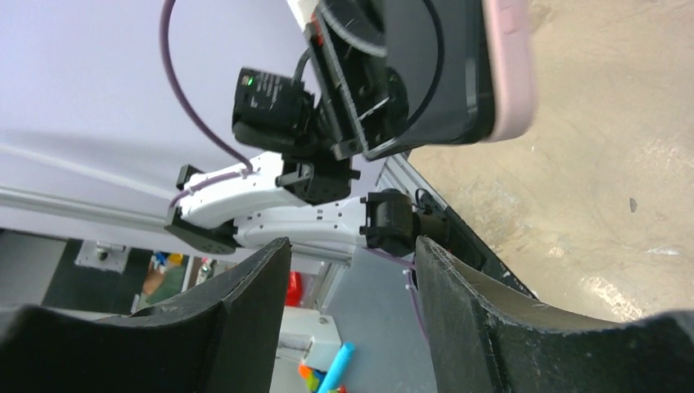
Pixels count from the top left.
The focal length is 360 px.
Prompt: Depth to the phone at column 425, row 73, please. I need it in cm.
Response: 13.7

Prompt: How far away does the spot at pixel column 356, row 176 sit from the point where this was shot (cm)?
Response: 36.0

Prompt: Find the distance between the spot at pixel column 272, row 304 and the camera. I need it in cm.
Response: 11.7

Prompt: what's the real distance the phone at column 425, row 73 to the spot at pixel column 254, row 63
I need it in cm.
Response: 62.5

